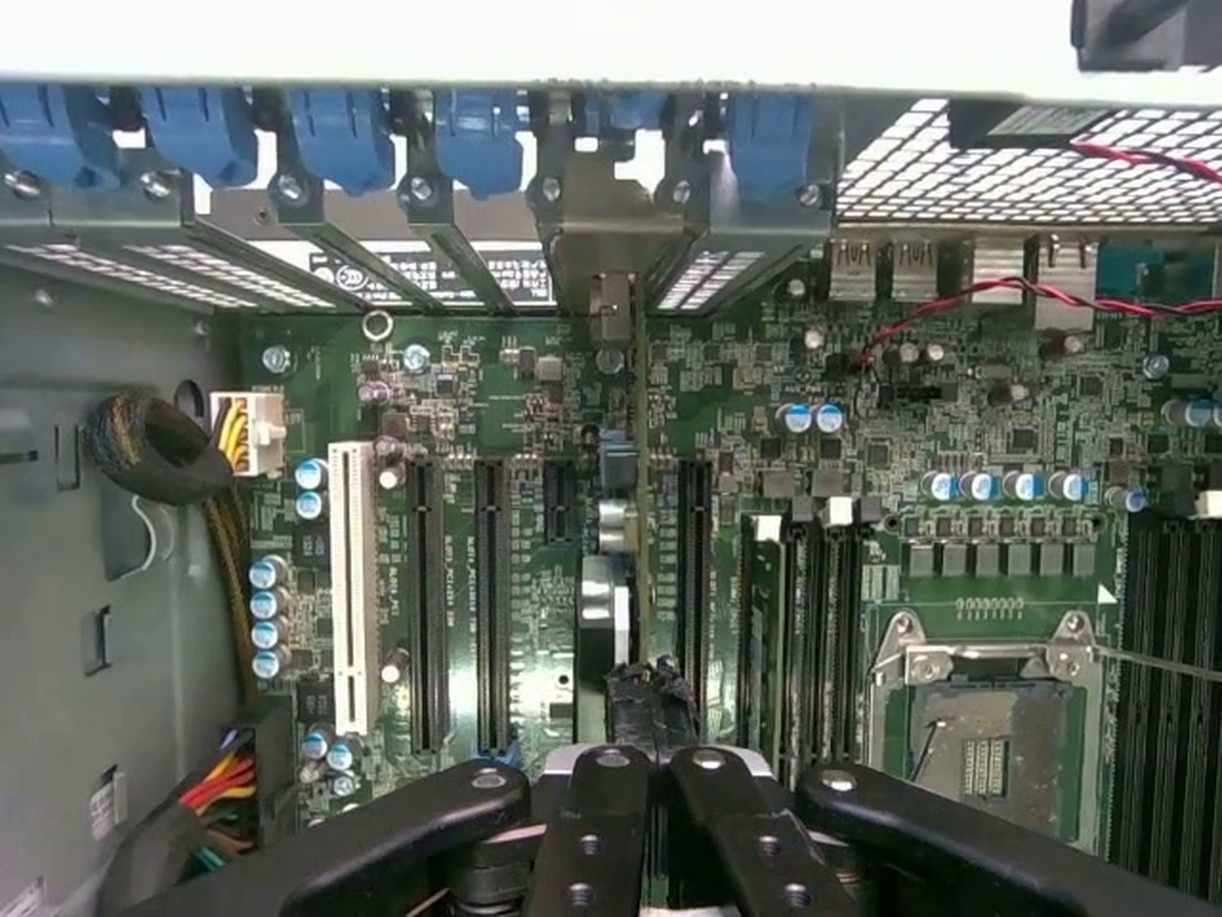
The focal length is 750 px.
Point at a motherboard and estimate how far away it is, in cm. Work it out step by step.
Position in the image: (863, 530)
Opposite edges: (253, 521), (1127, 552)
Size in the image = √((1127 − 253)² + (552 − 521)²) = 875 px
Real size ≈ 27.4 cm
Depth = focal length × real size ÷ size in the image = 750 × 27.4 ÷ 875 = 23.5 cm
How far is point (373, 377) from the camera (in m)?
0.226
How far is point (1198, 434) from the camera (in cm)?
23.6
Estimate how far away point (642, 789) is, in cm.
10.0
